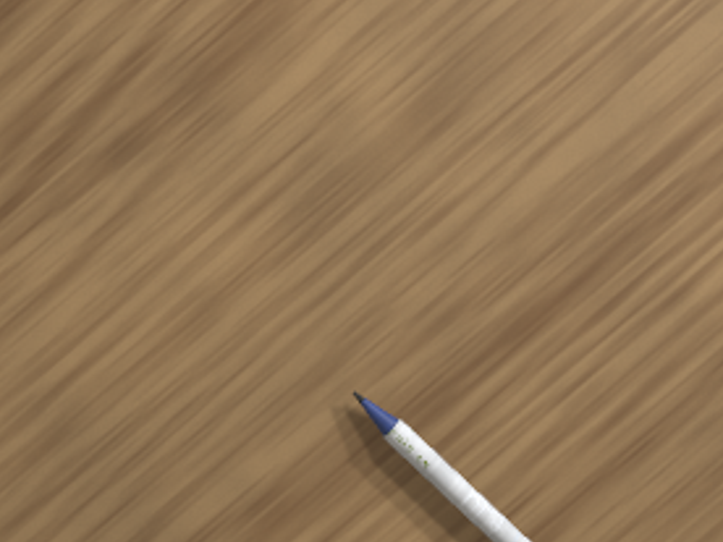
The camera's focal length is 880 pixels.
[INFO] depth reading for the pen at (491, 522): 28.1cm
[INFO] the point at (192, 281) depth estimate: 29.4cm
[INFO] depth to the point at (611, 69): 29.0cm
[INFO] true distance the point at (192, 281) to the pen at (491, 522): 12.5cm
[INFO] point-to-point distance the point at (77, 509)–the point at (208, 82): 14.8cm
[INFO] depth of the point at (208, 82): 29.4cm
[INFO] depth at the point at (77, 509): 29.4cm
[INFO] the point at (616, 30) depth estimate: 29.0cm
